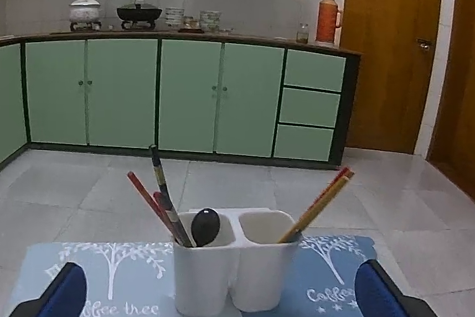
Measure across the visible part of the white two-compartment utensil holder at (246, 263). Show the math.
True size ≈ 13.9 cm
Opposite edges: (174, 263), (291, 260)
Apparent size = sqrt((291 - 174)^2 + (263 - 260)^2) = 117 px
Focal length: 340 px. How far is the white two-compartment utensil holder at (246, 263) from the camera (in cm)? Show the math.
Depth = focal length * true size / apparent size = 340 * 13.9 / 117 = 40.4 cm
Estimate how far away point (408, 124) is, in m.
2.611
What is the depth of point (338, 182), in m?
0.353
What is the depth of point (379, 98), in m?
2.525
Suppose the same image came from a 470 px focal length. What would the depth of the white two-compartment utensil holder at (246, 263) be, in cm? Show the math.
Depth = focal length * true size / apparent size = 470 * 13.9 / 117 = 55.8 cm
